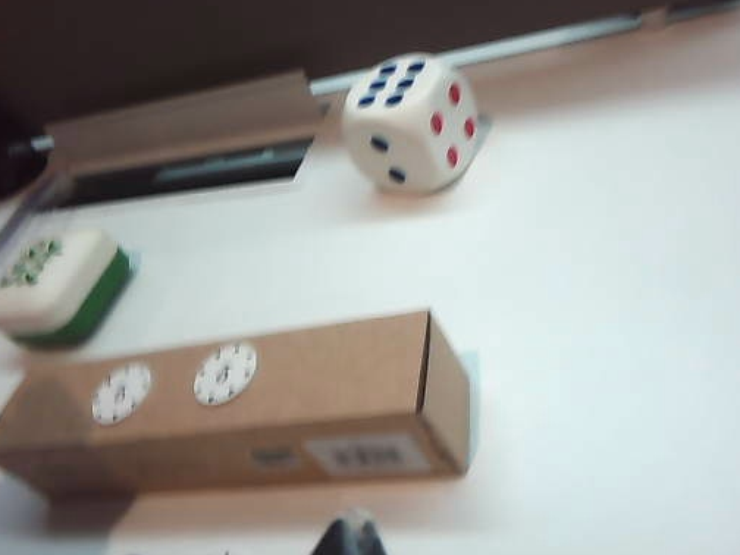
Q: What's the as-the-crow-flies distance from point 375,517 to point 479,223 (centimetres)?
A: Between point 375,517 and point 479,223, the distance is 22.0 centimetres.
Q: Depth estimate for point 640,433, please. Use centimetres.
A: From the lens, point 640,433 is about 32.9 centimetres away.
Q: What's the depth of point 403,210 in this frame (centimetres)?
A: The range from the camera to point 403,210 is 52.8 centimetres.
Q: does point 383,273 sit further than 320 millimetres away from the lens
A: Yep.
